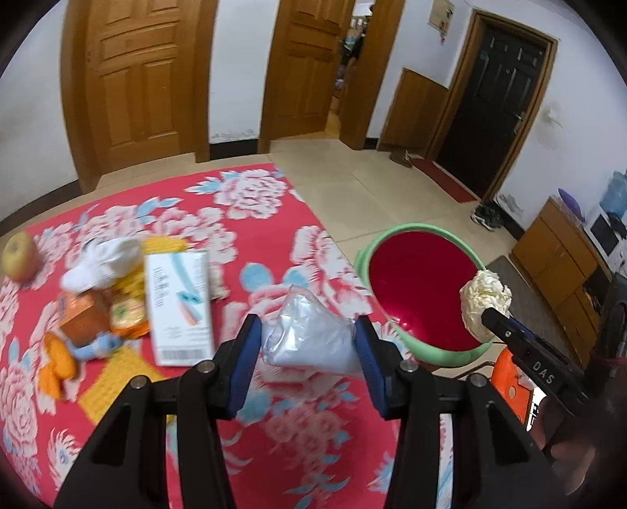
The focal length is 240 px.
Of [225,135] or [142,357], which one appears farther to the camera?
[225,135]

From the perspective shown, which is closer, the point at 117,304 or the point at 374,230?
the point at 117,304

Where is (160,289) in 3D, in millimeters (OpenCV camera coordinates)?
(-113, 23, 155)

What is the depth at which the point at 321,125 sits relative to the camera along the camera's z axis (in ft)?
6.952

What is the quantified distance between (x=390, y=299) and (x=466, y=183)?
7.641 ft

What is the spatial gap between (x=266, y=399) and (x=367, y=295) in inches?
5.88

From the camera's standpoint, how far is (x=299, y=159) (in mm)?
1646

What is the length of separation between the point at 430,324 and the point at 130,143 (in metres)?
1.927

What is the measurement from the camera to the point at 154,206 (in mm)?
290

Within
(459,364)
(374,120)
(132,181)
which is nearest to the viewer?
(459,364)

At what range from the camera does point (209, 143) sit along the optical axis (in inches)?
53.91

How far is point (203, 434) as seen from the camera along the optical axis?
0.143ft

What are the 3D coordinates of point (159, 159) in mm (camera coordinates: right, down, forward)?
(-1098, -723, 1394)

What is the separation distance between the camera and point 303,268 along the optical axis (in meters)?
0.264

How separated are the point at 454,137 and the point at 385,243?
2.548m

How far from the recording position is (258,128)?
57.68 inches

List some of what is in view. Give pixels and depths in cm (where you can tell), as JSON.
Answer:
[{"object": "bin", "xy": [421, 290], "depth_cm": 46.8}, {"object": "orange box", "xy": [84, 317]}, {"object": "red floral cloth", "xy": [251, 204], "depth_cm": 32.4}, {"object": "white box", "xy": [178, 298], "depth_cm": 15.9}, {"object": "apple", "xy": [20, 255]}, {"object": "paper ball", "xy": [486, 302], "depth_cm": 18.7}]

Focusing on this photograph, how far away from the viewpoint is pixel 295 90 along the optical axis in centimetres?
162.0
